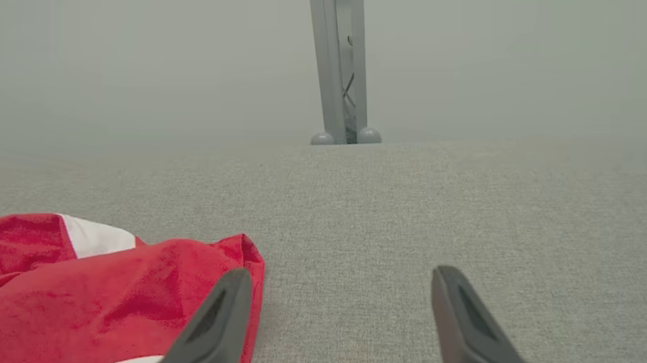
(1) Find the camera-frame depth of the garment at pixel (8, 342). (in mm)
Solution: 196 millimeters
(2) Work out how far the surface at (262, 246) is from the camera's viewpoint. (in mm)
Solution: 299 millimeters
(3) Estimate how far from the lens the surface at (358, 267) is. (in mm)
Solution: 274 millimeters
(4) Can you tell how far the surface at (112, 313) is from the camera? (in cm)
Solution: 19.1 centimeters
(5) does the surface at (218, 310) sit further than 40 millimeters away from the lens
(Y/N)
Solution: Y
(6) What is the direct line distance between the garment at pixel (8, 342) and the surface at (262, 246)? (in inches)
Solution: 5.8 inches
